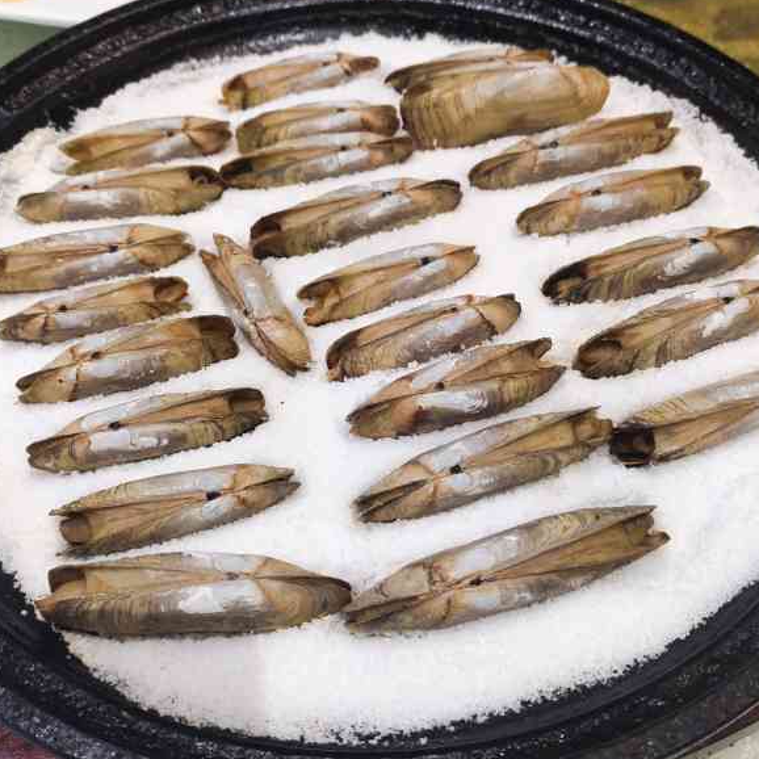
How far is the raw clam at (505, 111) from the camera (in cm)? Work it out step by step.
Opposite edges: (401, 120), (607, 79)
True size ~ 7.2 cm
Size in pixels = sqrt((607 - 401)**2 + (120 - 79)**2) = 210 px
Focal length ~ 810 px
Distance = focal length * true size / size in pixels = 810 * 7.2 / 210 = 27.8 cm
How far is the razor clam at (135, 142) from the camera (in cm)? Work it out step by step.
Opposite edges: (62, 155), (230, 128)
True size ~ 5.6 cm
Size in pixels = sqrt((230 - 62)**2 + (155 - 128)**2) = 170 px
Distance = focal length * true size / size in pixels = 810 * 5.6 / 170 = 26.7 cm
